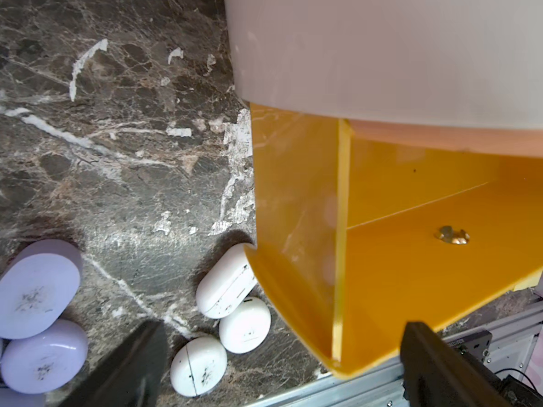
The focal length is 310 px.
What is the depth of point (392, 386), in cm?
45.0
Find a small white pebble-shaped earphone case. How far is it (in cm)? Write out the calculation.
Location: (199, 361)
Endpoints: (180, 349), (216, 385)
Apparent span = √((216 − 180)² + (385 − 349)²) = 51 px
Real span ≈ 4.7 cm
Distance from the camera = focal length × real span / apparent span = 310 × 4.7 / 51 = 28.6 cm
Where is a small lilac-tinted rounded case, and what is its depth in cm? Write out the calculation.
Location: (34, 291)
Endpoints: (6, 270), (62, 310)
Apparent span = √((62 − 6)² + (310 − 270)²) = 69 px
Real span ≈ 4.1 cm
Distance from the camera = focal length × real span / apparent span = 310 × 4.1 / 69 = 18.4 cm
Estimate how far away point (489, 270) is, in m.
0.155
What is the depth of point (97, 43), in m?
0.194
